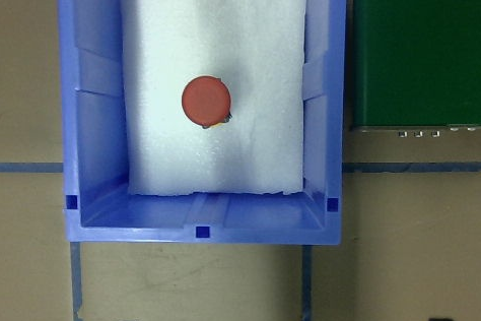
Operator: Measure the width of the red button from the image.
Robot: roughly 3.7 centimetres
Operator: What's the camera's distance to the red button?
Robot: roughly 35.8 centimetres
